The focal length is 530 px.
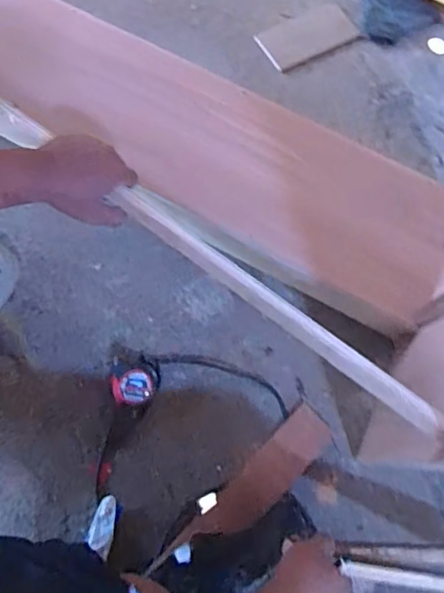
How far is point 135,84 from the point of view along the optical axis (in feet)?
2.948

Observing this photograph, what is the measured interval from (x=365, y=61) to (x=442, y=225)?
428 mm

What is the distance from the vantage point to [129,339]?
87.0 centimetres

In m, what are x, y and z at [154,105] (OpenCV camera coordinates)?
(-0.118, -0.339, 0.895)

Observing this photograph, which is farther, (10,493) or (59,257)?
(59,257)

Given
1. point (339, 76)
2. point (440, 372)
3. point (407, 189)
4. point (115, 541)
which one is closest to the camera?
point (440, 372)

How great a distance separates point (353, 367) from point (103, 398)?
423mm

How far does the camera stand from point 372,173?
34.96 inches

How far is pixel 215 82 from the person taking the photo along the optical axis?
90.5 cm

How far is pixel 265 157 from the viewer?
88.8 cm

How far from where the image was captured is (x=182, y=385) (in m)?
0.861

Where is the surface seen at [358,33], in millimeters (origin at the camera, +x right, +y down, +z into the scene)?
(296, -567, 1069)

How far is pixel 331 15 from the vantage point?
42.45 inches

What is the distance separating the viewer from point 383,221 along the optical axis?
0.868 metres

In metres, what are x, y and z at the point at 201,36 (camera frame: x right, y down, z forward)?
(-0.043, -0.546, 1.043)

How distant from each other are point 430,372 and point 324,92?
0.609 metres

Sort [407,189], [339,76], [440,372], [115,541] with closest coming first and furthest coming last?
[440,372] < [115,541] < [407,189] < [339,76]

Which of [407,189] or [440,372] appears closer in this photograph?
[440,372]

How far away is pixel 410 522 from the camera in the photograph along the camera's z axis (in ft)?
2.691

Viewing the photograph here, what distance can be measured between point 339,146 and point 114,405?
570mm

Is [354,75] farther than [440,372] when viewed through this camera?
Yes

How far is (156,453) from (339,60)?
32.93 inches

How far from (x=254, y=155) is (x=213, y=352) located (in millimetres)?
339
